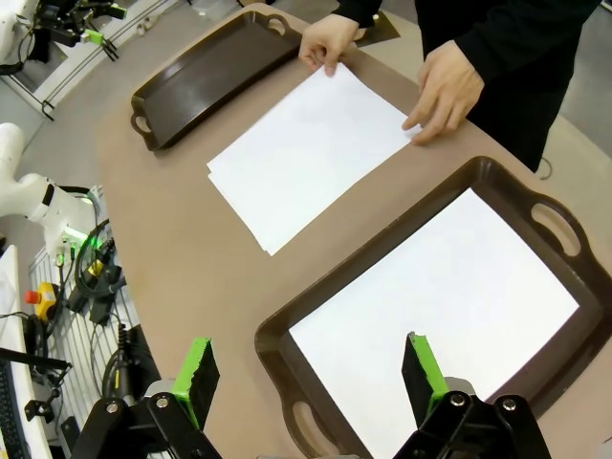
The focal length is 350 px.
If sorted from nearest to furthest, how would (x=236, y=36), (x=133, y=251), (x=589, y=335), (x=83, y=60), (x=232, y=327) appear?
(x=589, y=335) → (x=232, y=327) → (x=133, y=251) → (x=236, y=36) → (x=83, y=60)

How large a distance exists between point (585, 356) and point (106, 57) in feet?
14.68

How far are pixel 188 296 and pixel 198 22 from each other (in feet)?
10.22

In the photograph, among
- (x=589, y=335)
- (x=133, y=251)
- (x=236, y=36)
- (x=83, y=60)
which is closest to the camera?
(x=589, y=335)

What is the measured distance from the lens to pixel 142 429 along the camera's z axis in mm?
82

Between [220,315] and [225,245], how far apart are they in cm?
10.6

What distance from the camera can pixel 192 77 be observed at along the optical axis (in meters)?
0.72

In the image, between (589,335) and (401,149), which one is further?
(401,149)

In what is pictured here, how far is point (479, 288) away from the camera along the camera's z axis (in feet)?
1.22

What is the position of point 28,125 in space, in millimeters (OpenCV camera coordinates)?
(-3398, -1370, 3004)

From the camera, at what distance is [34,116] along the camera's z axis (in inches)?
118.25

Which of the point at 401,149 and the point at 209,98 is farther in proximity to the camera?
the point at 209,98

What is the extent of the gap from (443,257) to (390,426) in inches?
8.20

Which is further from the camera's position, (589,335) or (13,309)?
(13,309)

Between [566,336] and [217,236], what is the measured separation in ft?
1.63

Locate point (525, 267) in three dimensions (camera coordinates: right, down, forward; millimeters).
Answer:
(259, 33, 361)

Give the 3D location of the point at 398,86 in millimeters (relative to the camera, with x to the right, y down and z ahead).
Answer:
(147, -257, 530)

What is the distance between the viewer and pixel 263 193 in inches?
20.55

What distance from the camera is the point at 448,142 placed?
46.3cm

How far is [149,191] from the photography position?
61.2cm

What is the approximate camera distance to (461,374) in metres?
0.34

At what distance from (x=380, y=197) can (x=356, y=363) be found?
0.22 metres

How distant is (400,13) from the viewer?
182.4 centimetres
